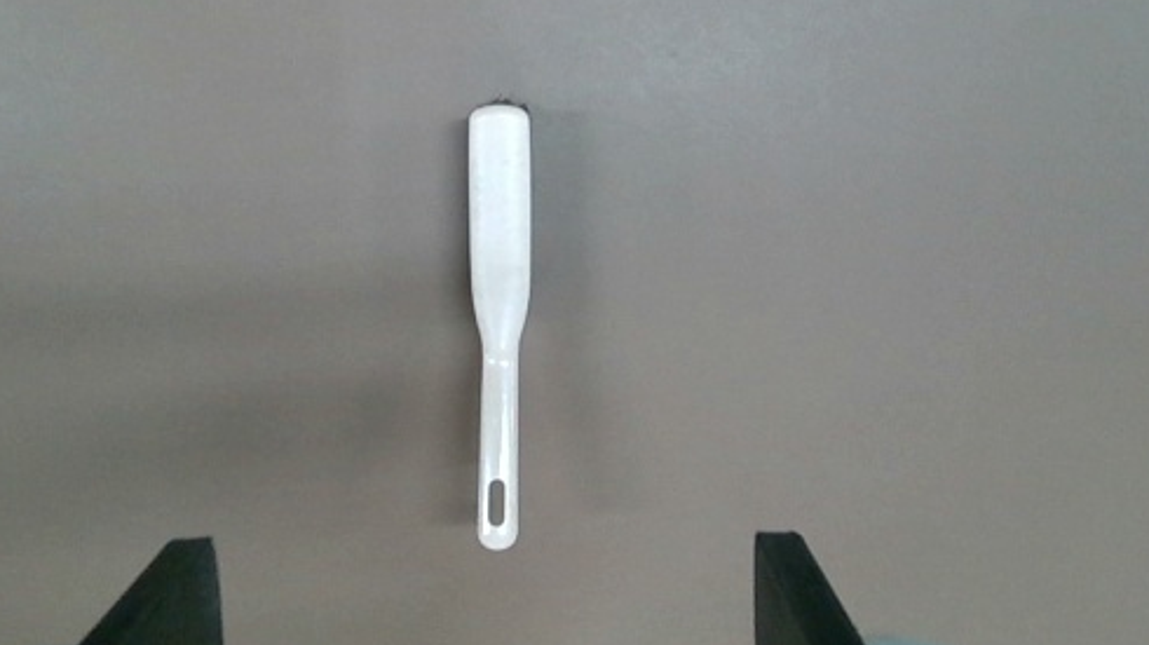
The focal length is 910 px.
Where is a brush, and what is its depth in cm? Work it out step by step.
Position in the image: (498, 263)
Edge pixels: (499, 104), (499, 550)
Apparent span = 550 - 104 = 446 px
Physical span ≈ 28.8 cm
Depth = focal length × physical span / apparent span = 910 × 28.8 / 446 = 58.8 cm
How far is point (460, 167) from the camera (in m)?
0.625
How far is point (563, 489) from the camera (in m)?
0.646
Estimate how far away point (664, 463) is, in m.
0.645
